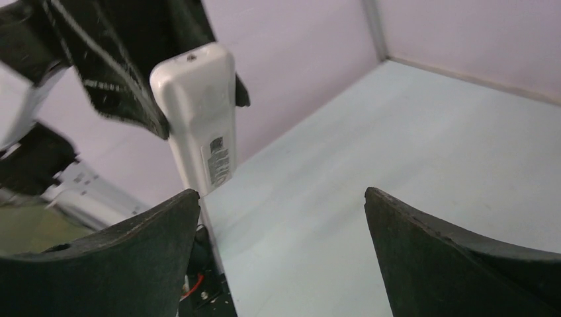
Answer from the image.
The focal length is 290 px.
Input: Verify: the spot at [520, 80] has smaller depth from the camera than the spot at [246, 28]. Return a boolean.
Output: True
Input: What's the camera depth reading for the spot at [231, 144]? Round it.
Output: About 0.21 metres.
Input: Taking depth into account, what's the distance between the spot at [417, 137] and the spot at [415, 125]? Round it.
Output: About 0.04 metres.
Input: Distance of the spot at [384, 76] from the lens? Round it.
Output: About 0.84 metres.
